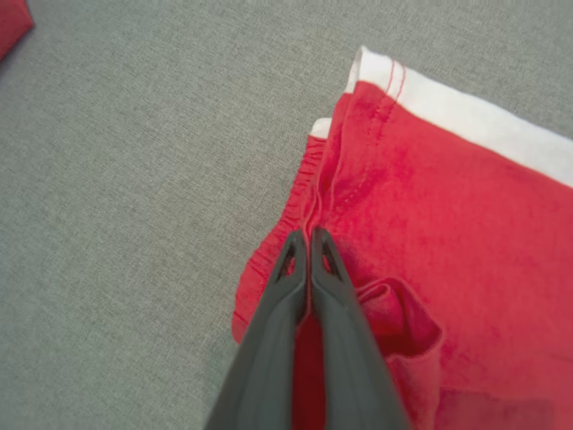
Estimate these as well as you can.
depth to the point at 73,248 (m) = 0.18
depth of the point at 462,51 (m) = 0.18
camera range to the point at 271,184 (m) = 0.17
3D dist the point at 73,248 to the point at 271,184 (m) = 0.13
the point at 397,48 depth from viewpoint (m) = 0.18
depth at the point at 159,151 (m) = 0.18
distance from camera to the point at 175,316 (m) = 0.16
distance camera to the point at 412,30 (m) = 0.18
